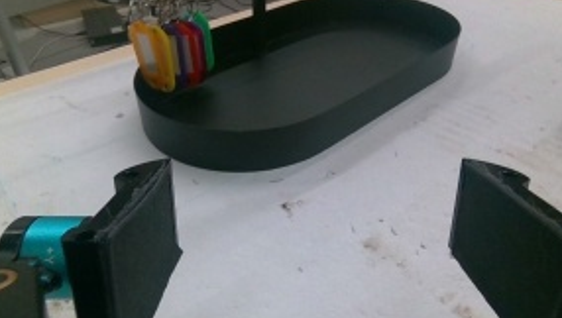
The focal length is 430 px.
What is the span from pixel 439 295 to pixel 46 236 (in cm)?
16.8

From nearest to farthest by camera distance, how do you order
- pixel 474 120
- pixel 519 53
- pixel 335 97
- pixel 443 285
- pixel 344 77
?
pixel 443 285 < pixel 474 120 < pixel 335 97 < pixel 344 77 < pixel 519 53

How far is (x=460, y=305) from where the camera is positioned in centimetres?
18.6

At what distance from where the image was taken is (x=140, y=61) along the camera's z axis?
0.959 feet

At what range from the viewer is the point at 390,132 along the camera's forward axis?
29.5 cm

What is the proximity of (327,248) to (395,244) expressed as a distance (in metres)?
0.035

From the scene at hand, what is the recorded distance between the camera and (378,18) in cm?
44.5

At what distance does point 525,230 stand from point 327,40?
365mm

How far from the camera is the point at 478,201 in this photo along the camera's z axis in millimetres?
97

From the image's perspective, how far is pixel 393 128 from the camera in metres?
0.300

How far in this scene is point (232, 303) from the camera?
18.7 cm

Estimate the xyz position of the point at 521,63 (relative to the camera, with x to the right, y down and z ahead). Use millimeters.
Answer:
(214, -84, 383)

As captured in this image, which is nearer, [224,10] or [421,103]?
[421,103]

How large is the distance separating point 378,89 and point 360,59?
104 mm

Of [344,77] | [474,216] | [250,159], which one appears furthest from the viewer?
[344,77]

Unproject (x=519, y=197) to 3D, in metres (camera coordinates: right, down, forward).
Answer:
(0.047, 0.008, 0.084)

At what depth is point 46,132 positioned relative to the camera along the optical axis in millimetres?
298

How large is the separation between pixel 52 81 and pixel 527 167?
366 millimetres

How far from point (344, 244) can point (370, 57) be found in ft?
0.742

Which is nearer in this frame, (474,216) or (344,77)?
(474,216)

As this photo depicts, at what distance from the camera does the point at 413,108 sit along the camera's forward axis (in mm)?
320

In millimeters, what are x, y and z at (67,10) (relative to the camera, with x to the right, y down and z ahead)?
(-1103, -766, 2230)

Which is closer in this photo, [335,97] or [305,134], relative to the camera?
[305,134]
